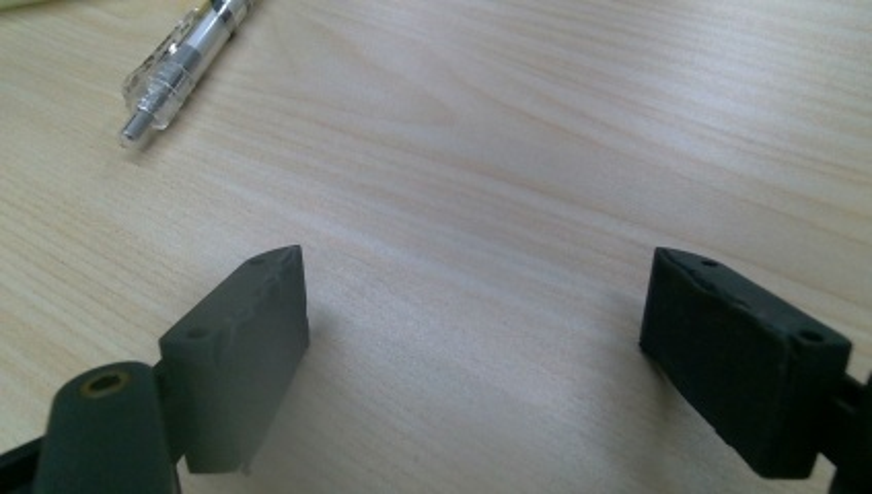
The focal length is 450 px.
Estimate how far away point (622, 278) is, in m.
0.110
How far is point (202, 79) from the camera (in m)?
0.146
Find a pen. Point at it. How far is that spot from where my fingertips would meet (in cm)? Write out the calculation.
Where the fingertips would meet: pixel (470, 272), depth ≈ 11.2 cm
Pen: pixel (159, 85), depth ≈ 13.0 cm
Forward = object depth - fingertip depth = 13.0 - 11.2 = 1.8 cm
Right of the fingertips ≈ -9.0 cm
Down from the fingertips ≈ -5.4 cm
Straight-line distance = √(forward² + right² + down²) = √(1.8² + (-9.0)² + (-5.4)²) = 10.6 cm
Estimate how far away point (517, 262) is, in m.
0.112
